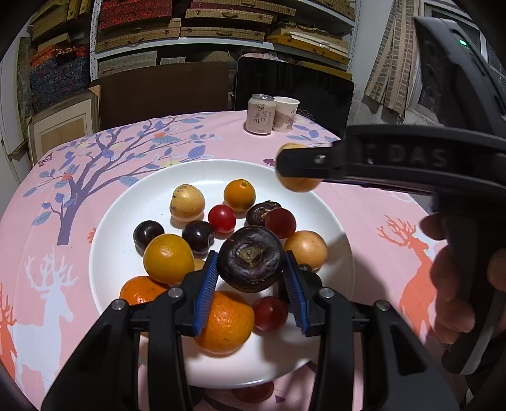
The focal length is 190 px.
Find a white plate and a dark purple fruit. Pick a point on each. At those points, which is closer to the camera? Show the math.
White plate: pixel (126, 227), depth ≈ 18.0 cm
Dark purple fruit: pixel (251, 264), depth ≈ 10.9 cm
Compare the depths: 10.9 < 18.0
Closer to the camera: dark purple fruit
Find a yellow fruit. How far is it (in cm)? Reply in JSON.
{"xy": [297, 183], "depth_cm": 13.1}
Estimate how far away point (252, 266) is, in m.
0.108
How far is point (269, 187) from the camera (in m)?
0.255
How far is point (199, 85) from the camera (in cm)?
99.7
